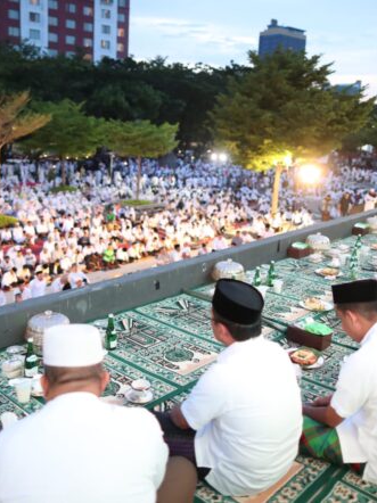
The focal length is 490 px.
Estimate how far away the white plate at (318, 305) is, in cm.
537.1
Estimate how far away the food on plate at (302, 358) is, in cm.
405.1
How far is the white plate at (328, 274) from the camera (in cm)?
665.2
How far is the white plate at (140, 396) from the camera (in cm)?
342.4
